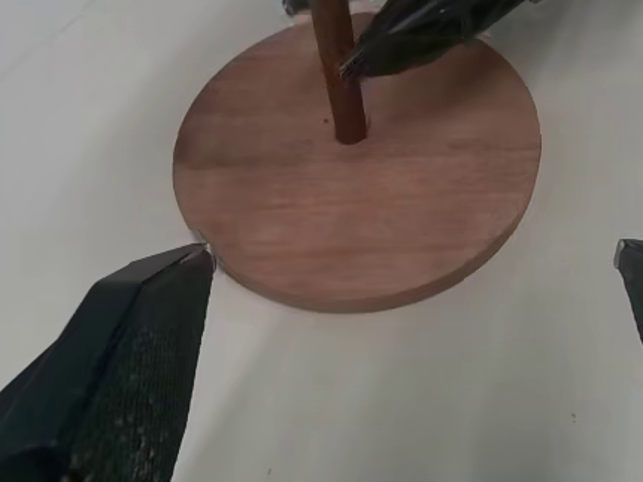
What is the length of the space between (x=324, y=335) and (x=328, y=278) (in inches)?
0.78

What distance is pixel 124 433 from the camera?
0.071 meters

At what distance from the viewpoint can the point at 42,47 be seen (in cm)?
31.5

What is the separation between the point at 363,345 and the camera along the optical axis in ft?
0.651

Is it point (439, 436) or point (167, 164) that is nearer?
point (439, 436)

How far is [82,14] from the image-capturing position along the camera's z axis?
32.5 cm

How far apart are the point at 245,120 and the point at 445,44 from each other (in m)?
0.089

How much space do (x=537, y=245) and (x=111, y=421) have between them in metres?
0.170

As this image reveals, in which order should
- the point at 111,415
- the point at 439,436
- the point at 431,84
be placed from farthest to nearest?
the point at 431,84 > the point at 439,436 > the point at 111,415

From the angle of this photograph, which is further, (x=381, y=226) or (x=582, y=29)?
(x=582, y=29)

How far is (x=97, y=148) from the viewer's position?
26.8 centimetres

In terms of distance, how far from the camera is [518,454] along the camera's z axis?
17.1cm

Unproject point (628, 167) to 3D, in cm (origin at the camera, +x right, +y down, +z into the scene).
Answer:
(11.6, -2.7, 21.2)

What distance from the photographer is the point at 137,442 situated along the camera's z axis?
0.244ft

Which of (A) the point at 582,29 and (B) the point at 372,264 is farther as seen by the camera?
(A) the point at 582,29

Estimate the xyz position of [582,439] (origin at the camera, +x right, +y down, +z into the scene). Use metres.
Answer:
(0.076, 0.058, 0.169)

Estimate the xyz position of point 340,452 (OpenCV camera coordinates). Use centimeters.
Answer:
(0.6, 6.4, 18.2)

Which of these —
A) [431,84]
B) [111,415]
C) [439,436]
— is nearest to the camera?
[111,415]

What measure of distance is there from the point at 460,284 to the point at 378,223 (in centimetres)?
3.5

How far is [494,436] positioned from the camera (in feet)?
0.573

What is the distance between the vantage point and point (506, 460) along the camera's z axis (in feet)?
0.560

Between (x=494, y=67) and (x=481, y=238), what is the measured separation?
0.080m

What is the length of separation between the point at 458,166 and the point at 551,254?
4.5cm
